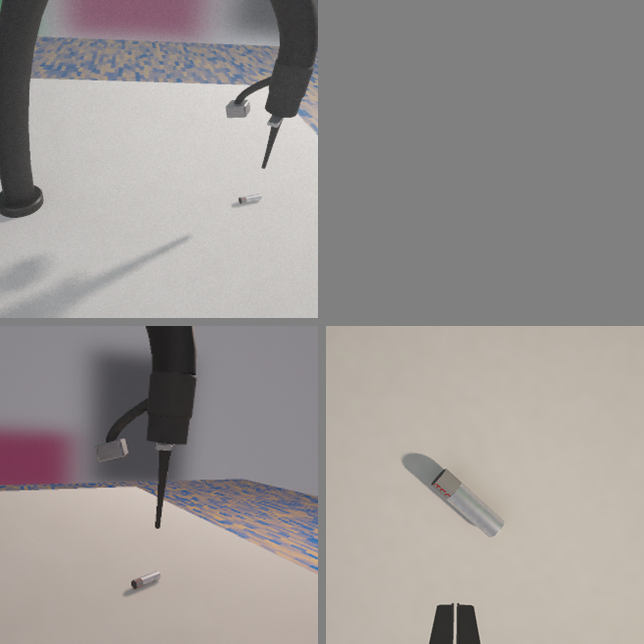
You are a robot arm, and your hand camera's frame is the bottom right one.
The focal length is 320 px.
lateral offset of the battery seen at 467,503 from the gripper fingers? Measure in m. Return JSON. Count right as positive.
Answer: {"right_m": 0.007}
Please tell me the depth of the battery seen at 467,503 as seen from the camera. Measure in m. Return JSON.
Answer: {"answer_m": 0.188}
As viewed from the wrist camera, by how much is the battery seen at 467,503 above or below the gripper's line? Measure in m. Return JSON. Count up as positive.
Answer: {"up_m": 0.012}
